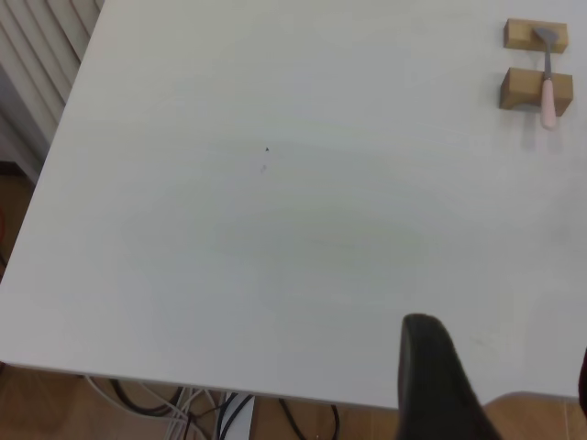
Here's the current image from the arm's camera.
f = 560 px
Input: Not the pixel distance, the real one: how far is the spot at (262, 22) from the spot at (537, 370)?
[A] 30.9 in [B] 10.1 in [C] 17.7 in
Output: C
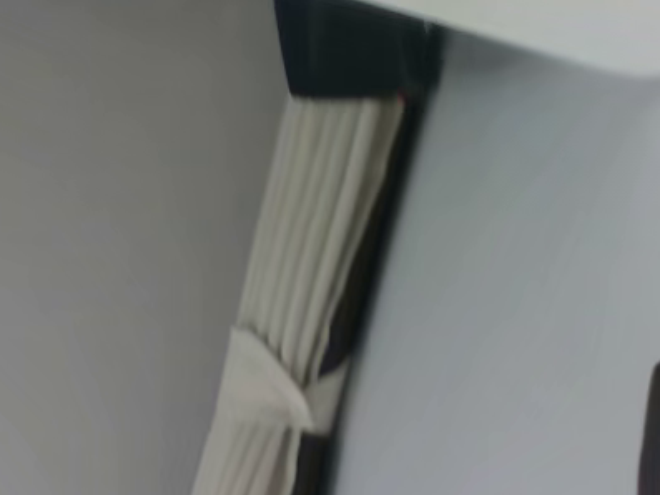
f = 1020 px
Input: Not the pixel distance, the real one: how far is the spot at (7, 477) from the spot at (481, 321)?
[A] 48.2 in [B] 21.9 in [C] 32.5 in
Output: C
